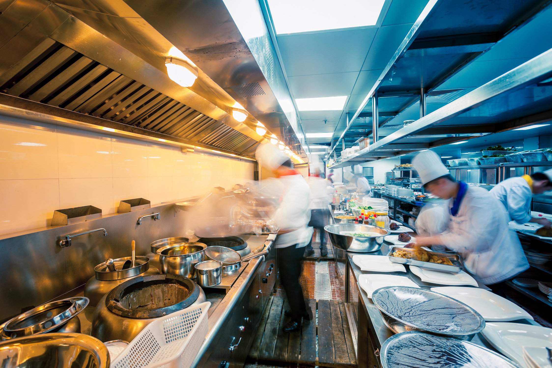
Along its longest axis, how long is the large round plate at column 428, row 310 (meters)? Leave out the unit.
0.46
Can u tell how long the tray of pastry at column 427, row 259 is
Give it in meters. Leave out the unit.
0.45
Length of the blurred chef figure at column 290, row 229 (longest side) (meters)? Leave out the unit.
1.71
